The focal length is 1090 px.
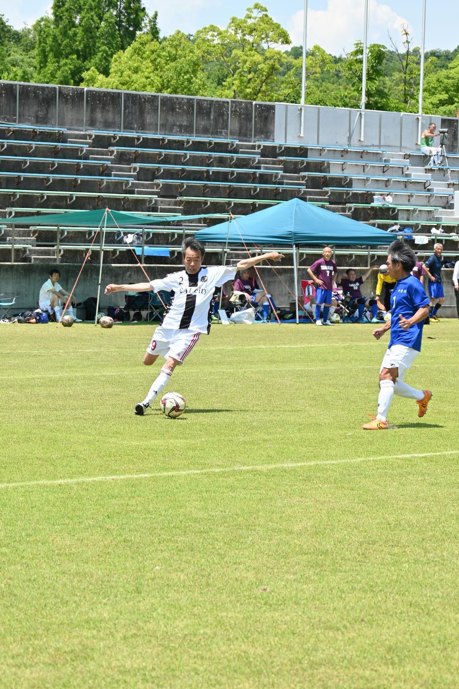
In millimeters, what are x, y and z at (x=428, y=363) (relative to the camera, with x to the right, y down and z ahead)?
(3447, 330, 18917)

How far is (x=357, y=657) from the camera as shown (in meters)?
4.81

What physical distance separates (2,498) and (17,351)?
40.6 ft

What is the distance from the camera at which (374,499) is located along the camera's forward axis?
8.11 metres

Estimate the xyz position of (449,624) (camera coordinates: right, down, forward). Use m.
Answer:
(1.06, 1.35, 5.26)

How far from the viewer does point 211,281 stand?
12.7m

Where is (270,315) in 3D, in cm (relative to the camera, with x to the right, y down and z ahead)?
(119, -84, 3130)

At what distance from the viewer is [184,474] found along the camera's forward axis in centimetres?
896

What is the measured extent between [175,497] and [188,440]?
8.79ft

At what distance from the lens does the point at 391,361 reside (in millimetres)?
11701

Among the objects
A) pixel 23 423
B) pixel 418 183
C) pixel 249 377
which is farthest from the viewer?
pixel 418 183

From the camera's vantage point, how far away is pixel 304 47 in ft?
158

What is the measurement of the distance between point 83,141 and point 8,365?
68.9ft

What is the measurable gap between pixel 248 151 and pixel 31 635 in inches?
1436

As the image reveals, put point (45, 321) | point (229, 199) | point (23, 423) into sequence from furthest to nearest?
point (229, 199)
point (45, 321)
point (23, 423)

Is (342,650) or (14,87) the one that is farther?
(14,87)

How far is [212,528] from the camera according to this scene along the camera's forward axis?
23.4ft

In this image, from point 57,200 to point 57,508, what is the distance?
26131mm

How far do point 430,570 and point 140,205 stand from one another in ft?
93.9

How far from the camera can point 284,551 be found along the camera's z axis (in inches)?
259

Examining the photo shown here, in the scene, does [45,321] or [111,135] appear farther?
[111,135]

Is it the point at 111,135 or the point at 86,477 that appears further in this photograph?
the point at 111,135

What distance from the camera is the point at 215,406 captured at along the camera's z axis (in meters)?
13.3
